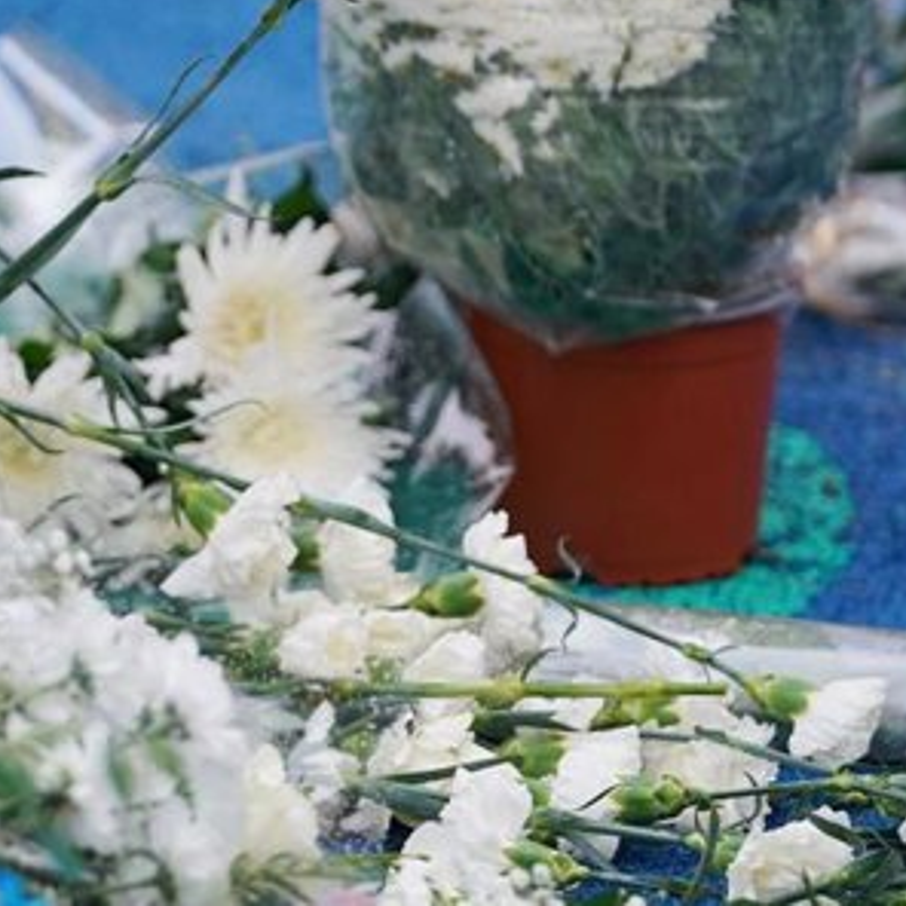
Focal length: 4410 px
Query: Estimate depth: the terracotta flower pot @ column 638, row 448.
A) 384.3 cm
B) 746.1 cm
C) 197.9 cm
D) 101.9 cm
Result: C) 197.9 cm
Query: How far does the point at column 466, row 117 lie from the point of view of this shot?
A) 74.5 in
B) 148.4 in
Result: A) 74.5 in
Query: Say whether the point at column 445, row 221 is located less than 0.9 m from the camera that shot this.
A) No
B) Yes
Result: A) No
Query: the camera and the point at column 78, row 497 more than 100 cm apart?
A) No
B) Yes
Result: B) Yes
